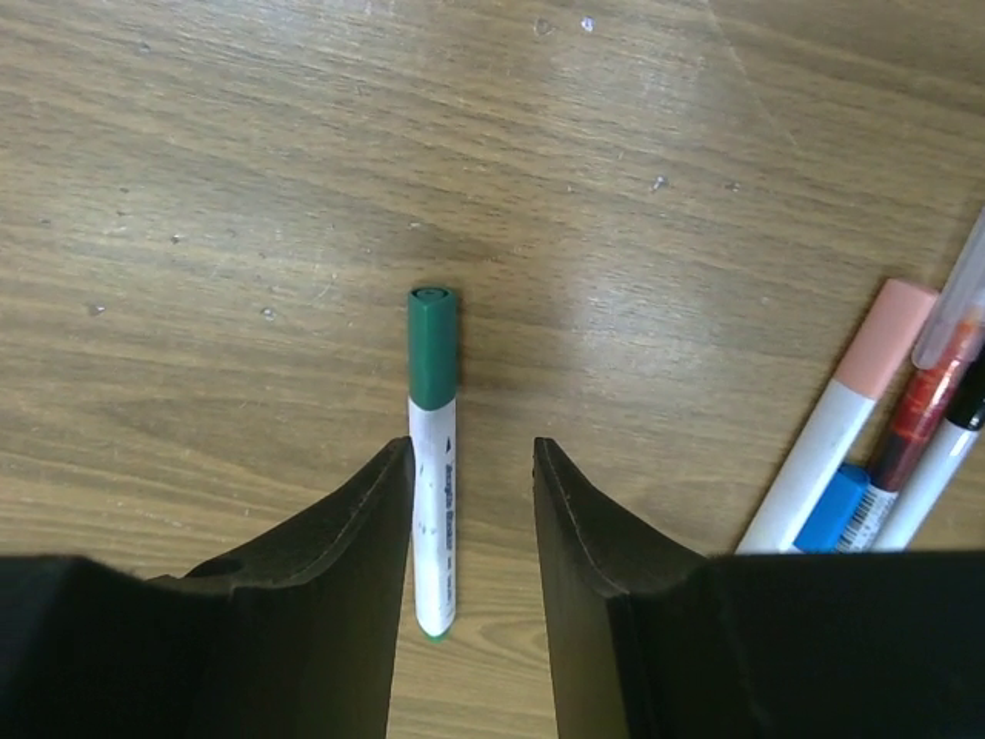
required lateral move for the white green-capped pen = Left
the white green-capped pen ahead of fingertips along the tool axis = 1.1 cm
